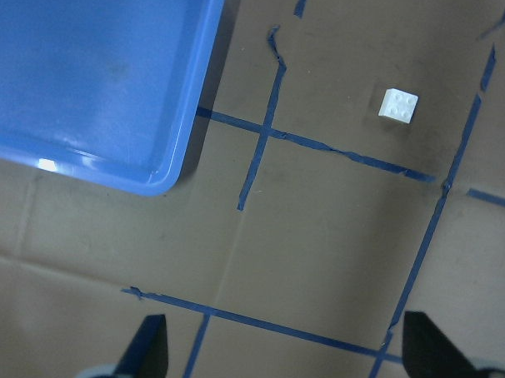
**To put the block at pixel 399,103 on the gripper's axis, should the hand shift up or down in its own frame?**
Move the gripper up.

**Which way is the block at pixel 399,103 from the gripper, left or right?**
right

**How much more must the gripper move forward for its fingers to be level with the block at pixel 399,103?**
The block at pixel 399,103: 0.297 metres.

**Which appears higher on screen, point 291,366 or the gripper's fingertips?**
The gripper's fingertips are higher in the picture.

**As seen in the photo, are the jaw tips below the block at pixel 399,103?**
Yes.

